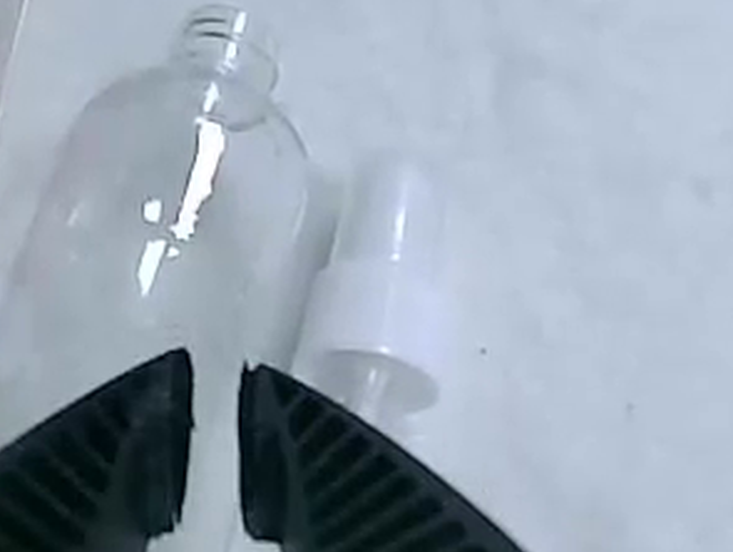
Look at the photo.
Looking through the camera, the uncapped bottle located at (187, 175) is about 21 cm away.
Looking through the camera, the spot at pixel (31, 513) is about 11 cm away.
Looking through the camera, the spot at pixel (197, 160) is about 21 cm away.
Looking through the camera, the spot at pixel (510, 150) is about 23 cm away.
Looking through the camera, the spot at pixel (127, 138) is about 21 cm away.
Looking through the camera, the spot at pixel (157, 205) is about 21 cm away.
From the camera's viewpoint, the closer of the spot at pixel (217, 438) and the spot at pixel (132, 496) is the spot at pixel (132, 496).
